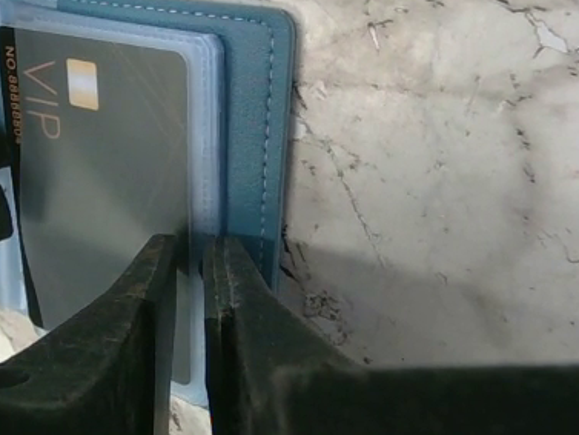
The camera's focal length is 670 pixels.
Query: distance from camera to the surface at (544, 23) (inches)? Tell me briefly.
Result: The surface at (544, 23) is at a depth of 4.2 inches.
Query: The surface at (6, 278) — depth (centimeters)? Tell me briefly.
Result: The camera sees the surface at (6, 278) at a depth of 19.3 centimeters.
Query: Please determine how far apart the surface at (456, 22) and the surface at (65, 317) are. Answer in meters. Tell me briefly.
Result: Straight-line distance, the surface at (456, 22) to the surface at (65, 317): 0.132 meters.
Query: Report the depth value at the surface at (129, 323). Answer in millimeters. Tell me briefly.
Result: The surface at (129, 323) sits 93 millimeters from the camera.
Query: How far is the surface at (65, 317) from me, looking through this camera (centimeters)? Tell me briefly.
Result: The surface at (65, 317) is at a depth of 18.5 centimeters.
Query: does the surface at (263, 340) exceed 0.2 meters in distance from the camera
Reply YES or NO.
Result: NO
